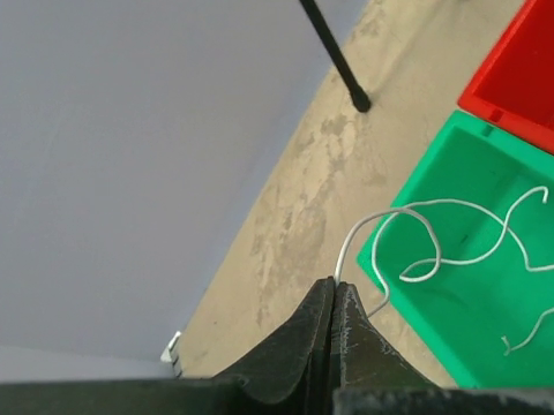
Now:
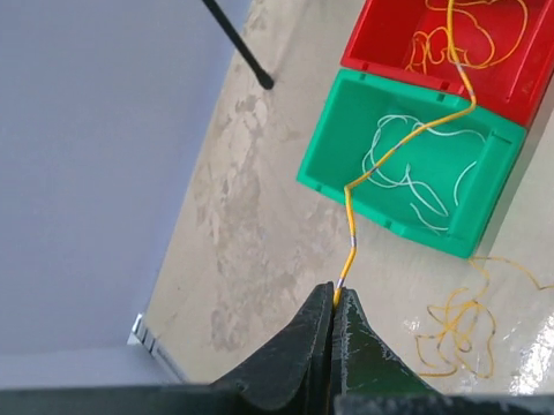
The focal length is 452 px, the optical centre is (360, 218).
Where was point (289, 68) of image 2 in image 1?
[393, 90]
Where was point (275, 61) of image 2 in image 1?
[378, 78]
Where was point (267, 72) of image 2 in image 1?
[364, 90]
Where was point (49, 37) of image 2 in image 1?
[126, 14]
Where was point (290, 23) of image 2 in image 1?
[407, 33]
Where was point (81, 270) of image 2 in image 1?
[122, 274]
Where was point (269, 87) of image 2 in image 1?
[364, 109]
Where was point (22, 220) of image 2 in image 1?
[67, 212]
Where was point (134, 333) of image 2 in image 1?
[169, 350]
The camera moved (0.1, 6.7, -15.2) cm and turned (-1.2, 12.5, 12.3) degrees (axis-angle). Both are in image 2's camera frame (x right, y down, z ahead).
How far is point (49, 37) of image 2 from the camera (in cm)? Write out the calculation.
Same point in image 1: (126, 14)
Lens distortion: too large to triangulate
Estimated depth ~ 55.3 cm
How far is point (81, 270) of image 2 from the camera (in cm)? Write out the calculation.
Same point in image 1: (122, 274)
Lens distortion: small
Without the rotation = (122, 274) rotated by (1.2, -12.5, -12.3) degrees = (0, 341)
Shift in x = 0 - 81 = -81 px
Pixels from centre = 0 - 360 = -360 px
Depth = (focal length * move right - pixels from centre * move ahead) / shift = (452 * 0.1 - (-360) * (-15.2)) / (-81) = (45.2 - 5472) / (-81) = -5426.8 / (-81) = 67.0 cm
